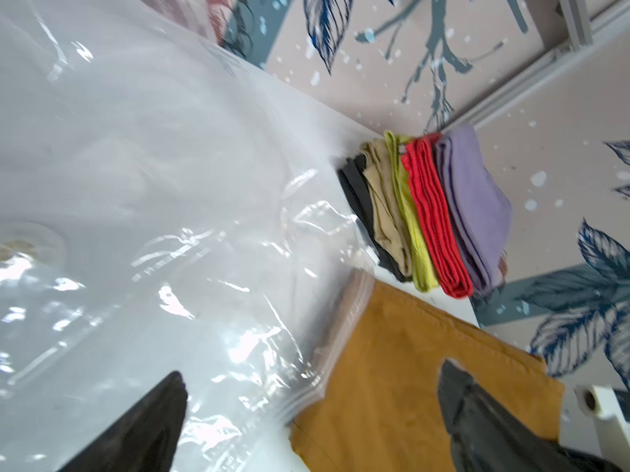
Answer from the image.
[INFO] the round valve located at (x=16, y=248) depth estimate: 8.1 inches
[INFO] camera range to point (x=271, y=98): 19.0 inches
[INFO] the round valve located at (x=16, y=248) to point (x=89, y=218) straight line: 2.0 inches
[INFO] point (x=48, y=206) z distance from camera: 9.0 inches
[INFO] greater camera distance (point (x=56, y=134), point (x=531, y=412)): point (x=531, y=412)
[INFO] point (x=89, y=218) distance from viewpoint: 9.6 inches
